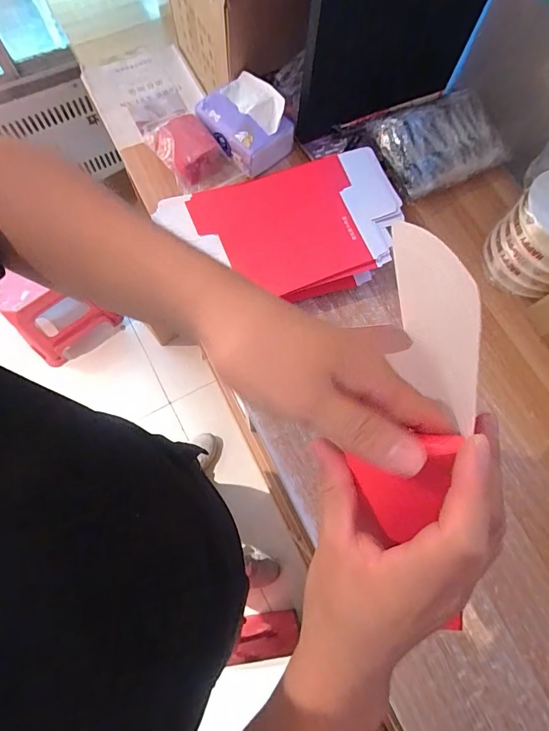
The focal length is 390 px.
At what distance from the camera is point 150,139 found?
25.60 inches

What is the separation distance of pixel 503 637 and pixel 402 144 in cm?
69.9

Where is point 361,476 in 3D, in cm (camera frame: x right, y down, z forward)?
(4.7, 6.0, 20.9)

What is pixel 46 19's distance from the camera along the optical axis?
1.172 m

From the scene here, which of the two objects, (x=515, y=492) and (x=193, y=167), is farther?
(x=193, y=167)

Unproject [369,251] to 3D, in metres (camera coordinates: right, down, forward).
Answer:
(0.134, -0.161, 0.549)

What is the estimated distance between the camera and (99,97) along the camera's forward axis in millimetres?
783

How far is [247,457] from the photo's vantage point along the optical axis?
1311 millimetres

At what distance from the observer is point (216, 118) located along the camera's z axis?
62.2 centimetres

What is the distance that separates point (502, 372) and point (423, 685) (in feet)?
1.318

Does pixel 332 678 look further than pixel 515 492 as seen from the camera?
No

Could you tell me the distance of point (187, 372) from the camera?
1376 millimetres

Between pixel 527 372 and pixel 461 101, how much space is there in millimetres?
448

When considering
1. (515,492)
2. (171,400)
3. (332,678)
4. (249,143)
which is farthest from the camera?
(171,400)

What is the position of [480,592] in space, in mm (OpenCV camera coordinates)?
(250, 277, 471)

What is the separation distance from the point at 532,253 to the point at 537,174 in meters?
0.105

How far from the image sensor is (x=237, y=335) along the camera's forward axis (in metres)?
0.168

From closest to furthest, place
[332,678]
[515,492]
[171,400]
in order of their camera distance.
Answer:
1. [332,678]
2. [515,492]
3. [171,400]

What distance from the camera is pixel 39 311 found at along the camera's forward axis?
1.135 meters

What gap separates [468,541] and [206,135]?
2.158 ft

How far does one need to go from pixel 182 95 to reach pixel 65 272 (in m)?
0.747

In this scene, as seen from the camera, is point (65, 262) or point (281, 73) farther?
point (281, 73)

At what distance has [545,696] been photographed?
43.9 centimetres
